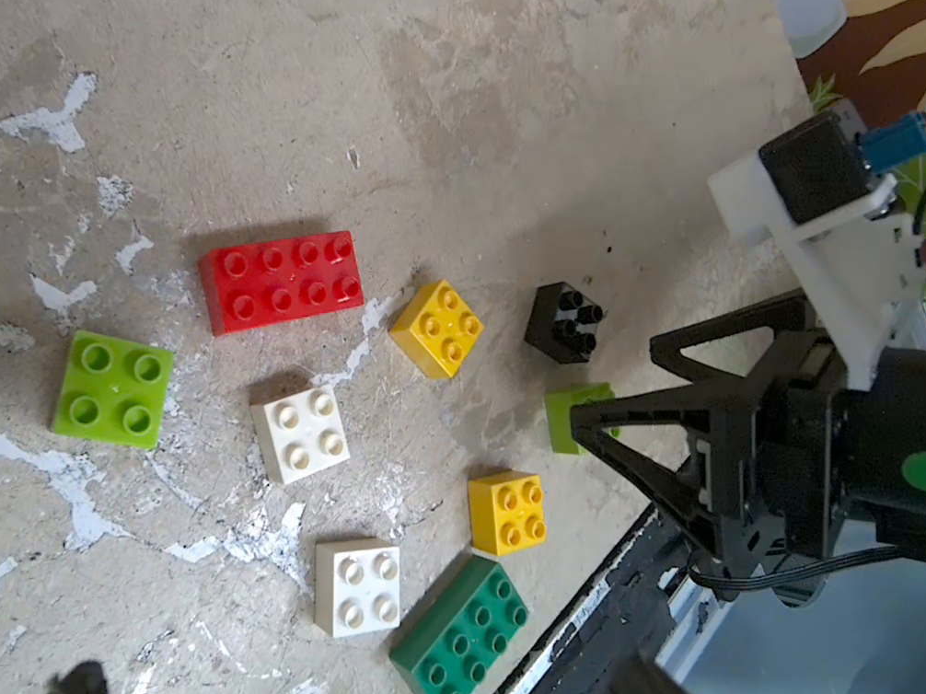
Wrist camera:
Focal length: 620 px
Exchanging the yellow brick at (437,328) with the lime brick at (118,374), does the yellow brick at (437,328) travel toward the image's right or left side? left
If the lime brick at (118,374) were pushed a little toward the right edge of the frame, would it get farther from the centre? no
